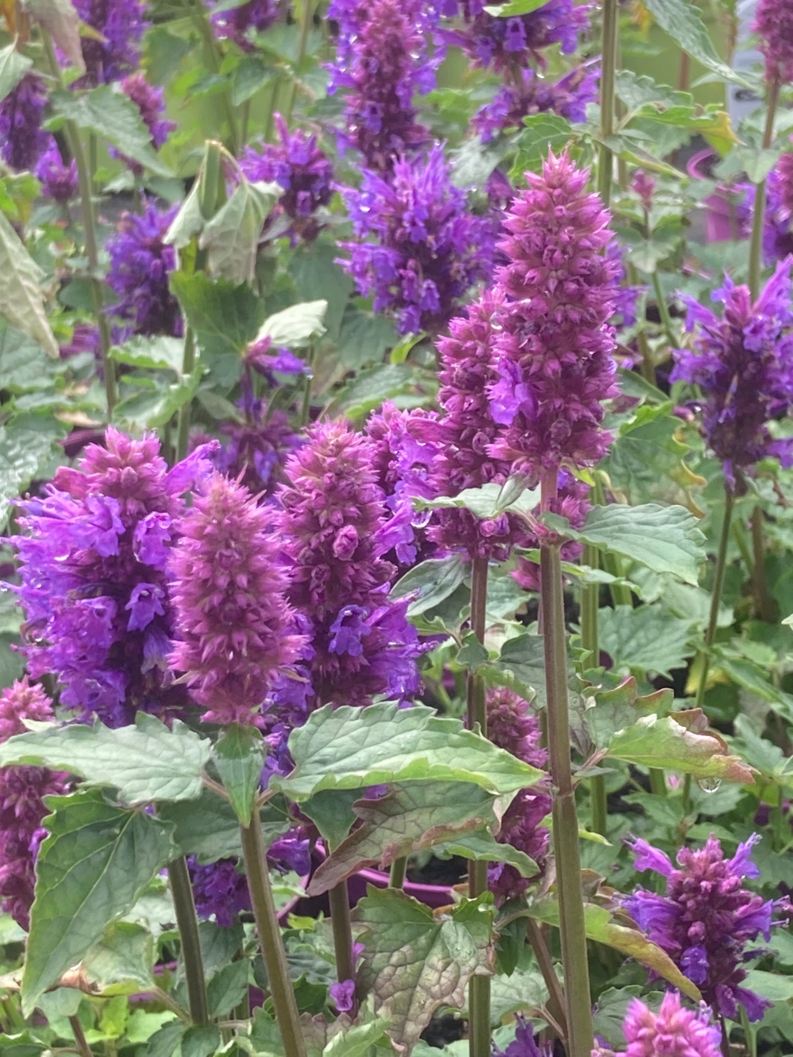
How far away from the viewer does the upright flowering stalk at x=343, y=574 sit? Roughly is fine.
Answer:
~16 in
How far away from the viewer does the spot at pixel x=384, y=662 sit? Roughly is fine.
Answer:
~16 in
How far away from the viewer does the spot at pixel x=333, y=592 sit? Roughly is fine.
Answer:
~16 in
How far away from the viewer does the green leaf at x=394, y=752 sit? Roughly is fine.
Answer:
~14 in
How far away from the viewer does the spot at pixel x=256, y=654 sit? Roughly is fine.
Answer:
~14 in
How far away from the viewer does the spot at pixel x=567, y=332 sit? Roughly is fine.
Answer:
~15 in
